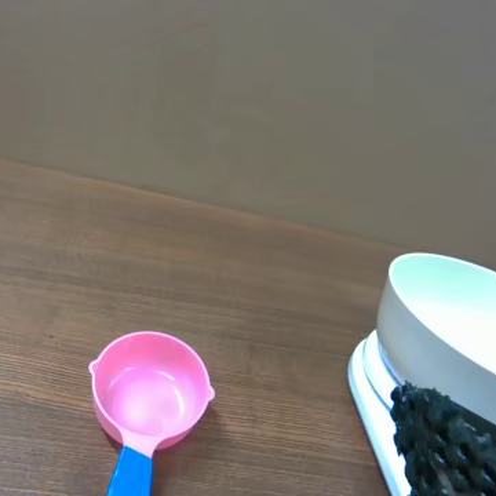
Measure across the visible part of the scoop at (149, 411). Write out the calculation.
Real span ≈ 6.7 cm
Opposite edges: (98, 419), (207, 404)
Apparent span = √((207 − 98)² + (419 − 404)²) = 110 px
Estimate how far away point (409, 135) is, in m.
0.584
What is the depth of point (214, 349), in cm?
36.9
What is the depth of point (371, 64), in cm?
54.3
